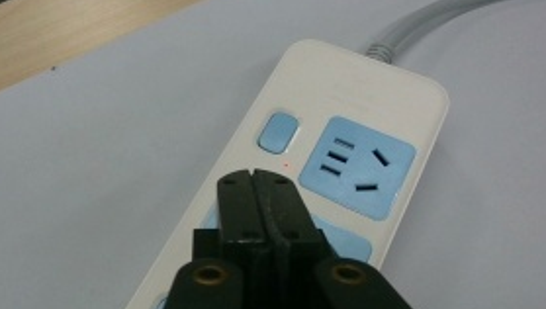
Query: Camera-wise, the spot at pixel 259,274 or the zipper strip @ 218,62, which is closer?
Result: I can't see the zipper strip here.
Query: Locate the strip and estimate the distance from the camera (centimetres).
Result: 349,126, 17.3 cm
Query: At which pixel can you see a blue socket, and how far away, in centimetres?
Result: 359,169, 16.5 cm
Query: How far is the spot at pixel 476,151 from the spot at pixel 535,81?
Result: about 5.1 cm
